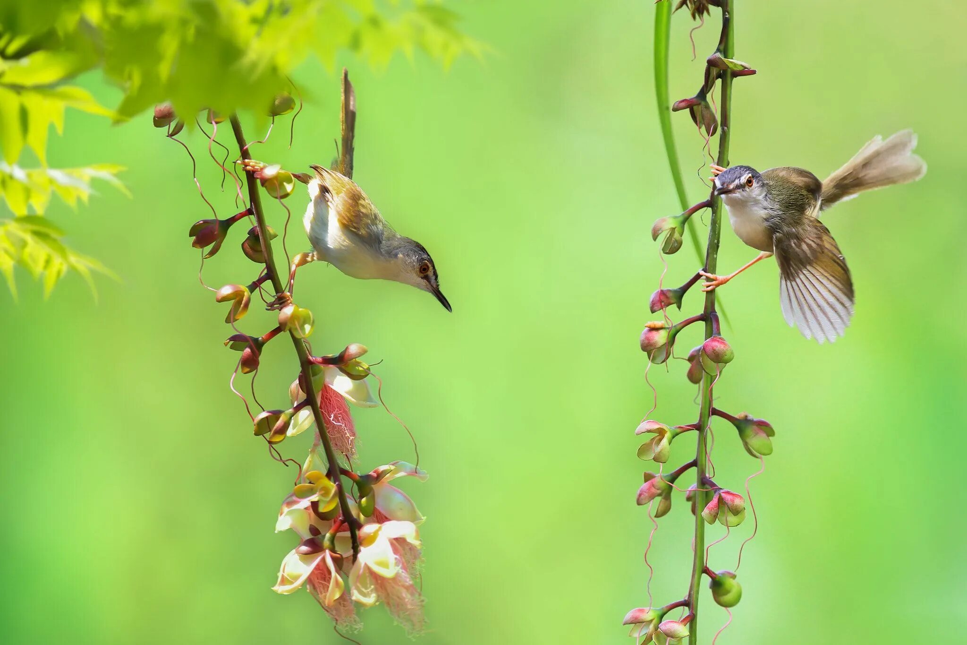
Is the bird located at x=802, y=232 nearer the camera than point x=135, y=50 is? (yes/no)
no

depth from camera for the drooping branch located at x=296, y=341
The camera is 422 mm from the drooping branch located at x=296, y=341.

Identify whichever of point x=71, y=41 and point x=789, y=258 lies farther from the camera.
Point x=789, y=258 sits farther back.

depth of point x=263, y=246
418 mm, roughly.

Distance from the bird located at x=802, y=232 to the drooping branch located at x=296, y=341?
Best guess: 193 mm.

